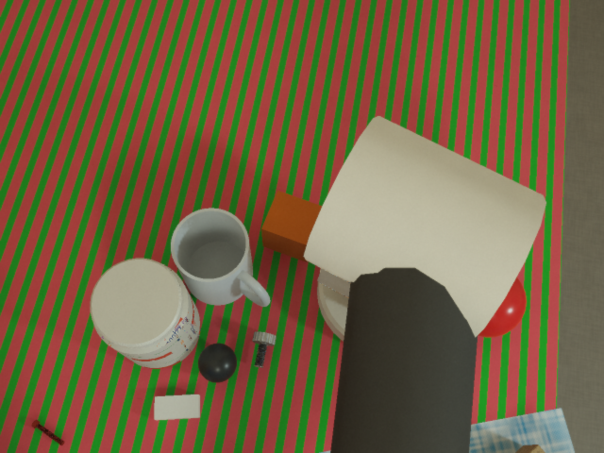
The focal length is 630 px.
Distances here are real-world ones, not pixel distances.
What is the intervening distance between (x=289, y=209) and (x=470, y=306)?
0.34 m

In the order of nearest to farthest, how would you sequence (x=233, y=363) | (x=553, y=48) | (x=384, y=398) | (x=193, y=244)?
(x=384, y=398)
(x=233, y=363)
(x=193, y=244)
(x=553, y=48)

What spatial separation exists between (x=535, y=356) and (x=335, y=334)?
0.22 meters

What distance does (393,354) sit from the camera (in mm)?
352

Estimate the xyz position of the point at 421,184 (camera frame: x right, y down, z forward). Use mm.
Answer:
(68, -24, 359)

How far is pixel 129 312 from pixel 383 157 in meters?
0.30

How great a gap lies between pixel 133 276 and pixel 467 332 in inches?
12.74

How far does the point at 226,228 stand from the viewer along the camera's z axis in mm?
669

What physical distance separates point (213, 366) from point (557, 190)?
0.45m

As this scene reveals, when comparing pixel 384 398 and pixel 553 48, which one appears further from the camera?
pixel 553 48

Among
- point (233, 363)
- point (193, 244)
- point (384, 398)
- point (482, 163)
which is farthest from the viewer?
point (482, 163)

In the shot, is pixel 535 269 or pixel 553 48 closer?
pixel 535 269

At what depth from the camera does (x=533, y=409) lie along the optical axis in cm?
66.3

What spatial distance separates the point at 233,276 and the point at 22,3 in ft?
1.63

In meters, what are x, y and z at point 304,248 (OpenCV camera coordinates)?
(0.002, 0.023, 0.670)

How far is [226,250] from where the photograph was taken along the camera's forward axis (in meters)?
0.71

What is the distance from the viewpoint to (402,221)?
0.36 meters

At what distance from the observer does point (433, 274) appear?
0.36m

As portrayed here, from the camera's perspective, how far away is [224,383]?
662 mm

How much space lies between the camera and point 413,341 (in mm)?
351

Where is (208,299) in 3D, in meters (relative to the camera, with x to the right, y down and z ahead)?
(-0.099, 0.077, 0.670)

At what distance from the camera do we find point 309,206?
67.2 cm

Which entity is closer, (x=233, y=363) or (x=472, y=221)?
(x=472, y=221)
